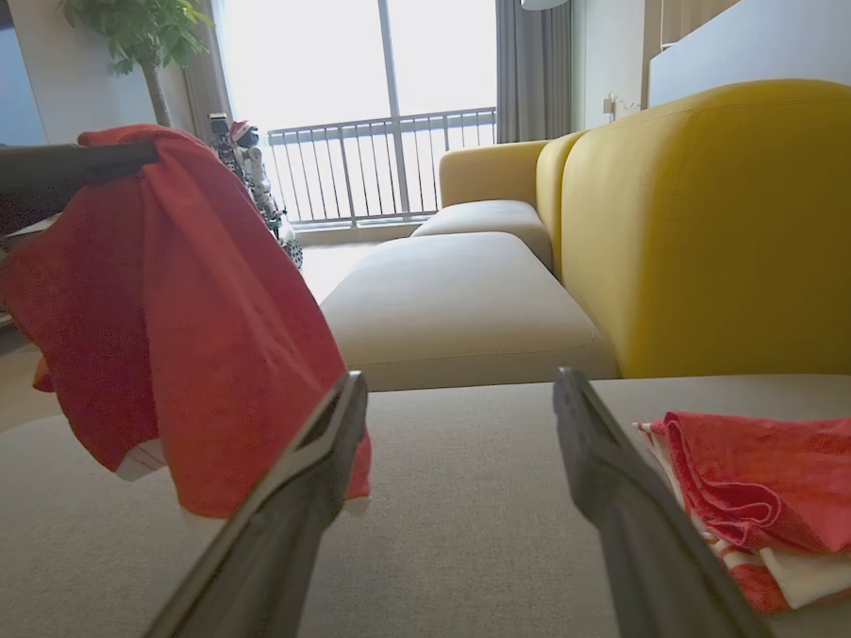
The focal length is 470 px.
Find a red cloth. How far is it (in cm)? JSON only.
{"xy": [156, 295], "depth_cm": 19.1}
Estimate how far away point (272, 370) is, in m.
0.188
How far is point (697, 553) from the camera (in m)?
0.063
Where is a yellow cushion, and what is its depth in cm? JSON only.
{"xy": [735, 190], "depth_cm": 55.3}
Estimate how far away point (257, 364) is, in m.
0.187
